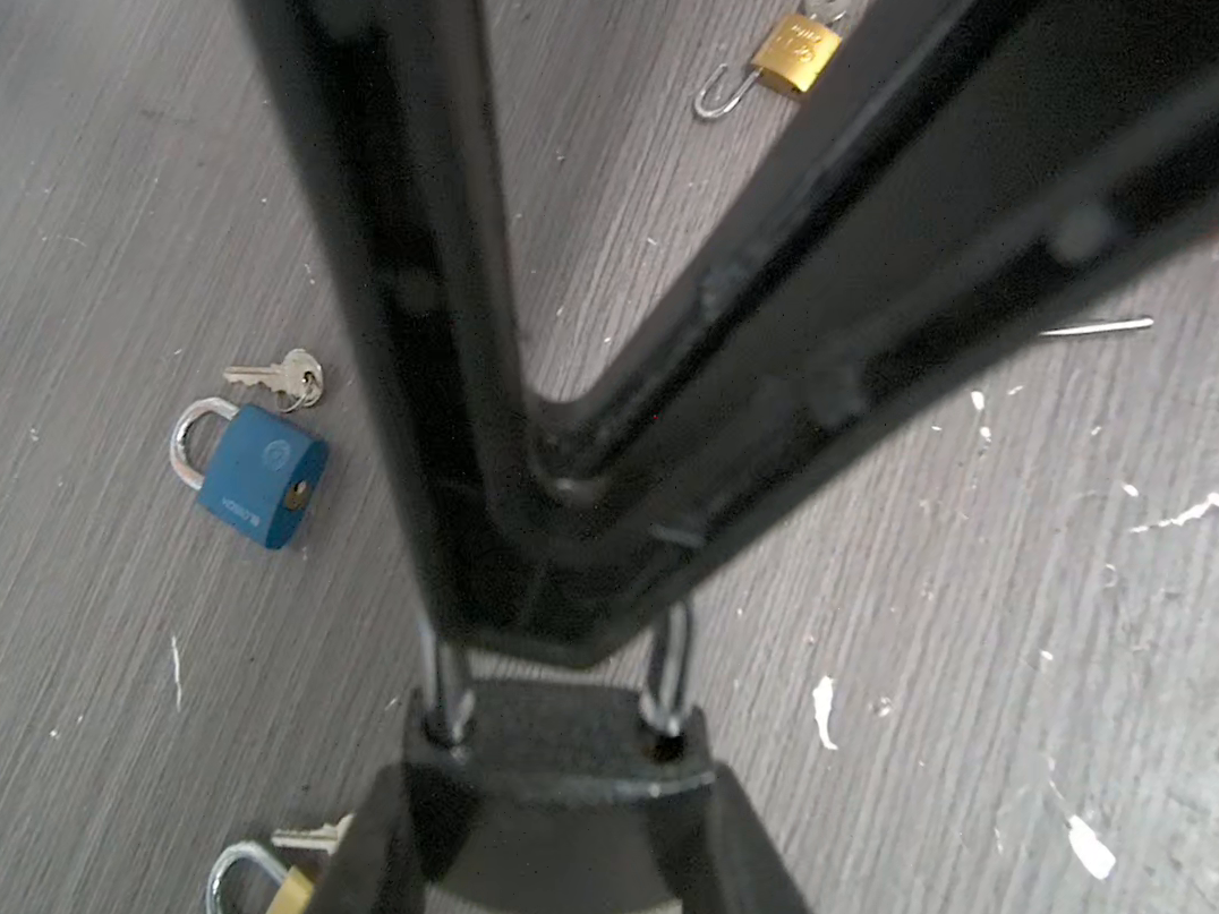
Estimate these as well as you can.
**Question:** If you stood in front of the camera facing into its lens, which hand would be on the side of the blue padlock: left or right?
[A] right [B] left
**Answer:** [A] right

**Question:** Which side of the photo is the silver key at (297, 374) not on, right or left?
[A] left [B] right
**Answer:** [B] right

